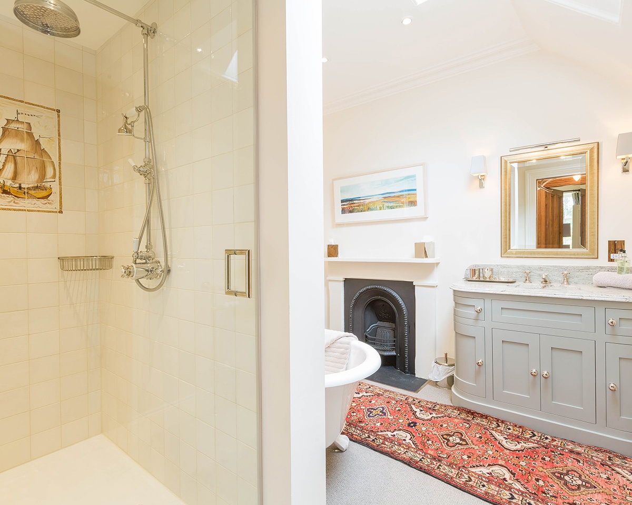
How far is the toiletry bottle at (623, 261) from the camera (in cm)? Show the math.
Endpoints: (622, 249), (623, 274)
Actual size ≈ 16.7 cm
Size in the image = √((623 - 622)² + (274 - 249)²) = 25 px
Focal length ≈ 330 px
Depth = focal length · actual size / size in the image = 330 · 16.7 / 25 = 220.4 cm
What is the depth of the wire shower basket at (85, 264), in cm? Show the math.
Endpoints: (59, 264), (113, 262)
Actual size ≈ 25.4 cm
Size in the image = √((113 - 59)² + (264 - 262)²) = 54 px
Depth = focal length · actual size / size in the image = 330 · 25.4 / 54 = 155.2 cm
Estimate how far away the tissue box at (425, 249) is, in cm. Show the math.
Endpoints: (414, 249), (434, 249)
Actual size ≈ 18.9 cm
Size in the image = 434 - 414 = 20 px
Depth = focal length · actual size / size in the image = 330 · 18.9 / 20 = 311.8 cm
